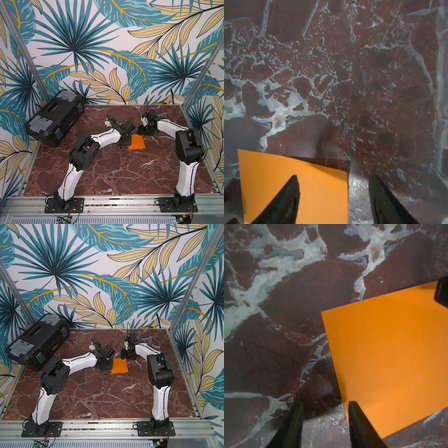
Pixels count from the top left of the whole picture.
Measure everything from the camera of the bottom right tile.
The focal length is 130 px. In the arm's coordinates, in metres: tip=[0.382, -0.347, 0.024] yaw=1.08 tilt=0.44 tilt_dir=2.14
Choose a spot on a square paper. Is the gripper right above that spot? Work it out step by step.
Square paper: pixel (388, 355)
Where the gripper would land: (323, 401)
Gap right in the picture ≈ 0.058 m
Gap up in the picture ≈ 0.032 m
Picture right, in the arm's axes = (cos(yaw), sin(yaw)) = (cos(1.08), sin(1.08)) = (0.471, 0.882)
Picture up, in the arm's axes = (-sin(yaw), cos(yaw)) = (-0.882, 0.471)
Move = gap right × picture right + gap up × picture up = 0.058 × (0.471, 0.882) + 0.032 × (-0.882, 0.471) = (-0.001, 0.066) m
New position = tip + move = (0.382, -0.347) + (-0.001, 0.066) = (0.381, -0.281) m
Length of the move = √((-0.001)² + 0.066²) = 0.066 m
Lined up (within 0.02 m)? 0.066 ≥ 0.02, so no
